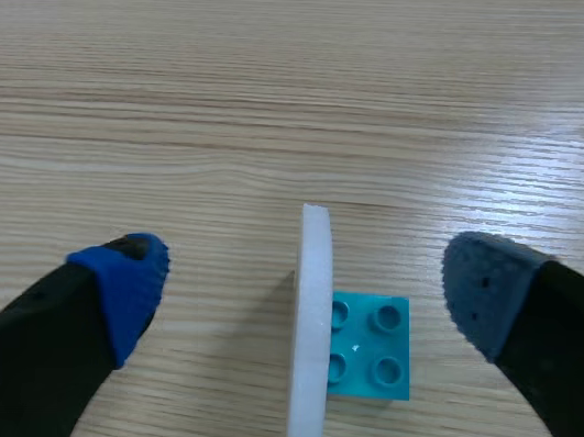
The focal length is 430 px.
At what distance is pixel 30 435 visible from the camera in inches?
2.81

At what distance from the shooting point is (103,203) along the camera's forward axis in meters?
0.179

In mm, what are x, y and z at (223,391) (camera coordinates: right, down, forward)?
(-24, 62, 150)

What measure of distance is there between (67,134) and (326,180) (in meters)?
0.119

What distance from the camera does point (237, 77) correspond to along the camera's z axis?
0.197 meters

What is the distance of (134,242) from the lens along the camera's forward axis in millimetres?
106

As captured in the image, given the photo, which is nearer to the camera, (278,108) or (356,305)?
(356,305)

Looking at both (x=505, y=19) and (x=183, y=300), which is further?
(x=505, y=19)

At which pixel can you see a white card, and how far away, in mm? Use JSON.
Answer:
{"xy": [316, 323], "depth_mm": 77}

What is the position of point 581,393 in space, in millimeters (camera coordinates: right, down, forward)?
(53, 32, 81)

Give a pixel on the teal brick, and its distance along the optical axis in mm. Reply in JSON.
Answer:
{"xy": [368, 346], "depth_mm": 131}

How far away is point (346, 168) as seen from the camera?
0.178 meters

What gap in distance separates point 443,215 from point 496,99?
58 millimetres

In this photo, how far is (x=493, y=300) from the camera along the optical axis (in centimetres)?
10.0

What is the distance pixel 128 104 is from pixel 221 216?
0.238 feet

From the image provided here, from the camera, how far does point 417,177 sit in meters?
0.175

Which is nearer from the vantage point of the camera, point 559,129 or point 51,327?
point 51,327

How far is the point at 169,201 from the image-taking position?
177mm

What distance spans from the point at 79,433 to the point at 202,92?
146 mm
